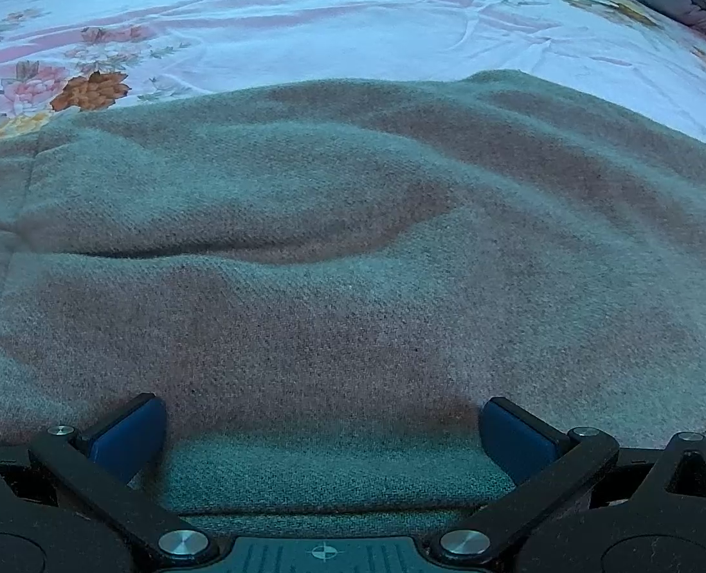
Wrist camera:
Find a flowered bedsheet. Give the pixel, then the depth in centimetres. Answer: x=260, y=5, 40 cm
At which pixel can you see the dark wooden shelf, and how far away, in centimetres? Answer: I can't answer that: there isn't a dark wooden shelf in the photo.
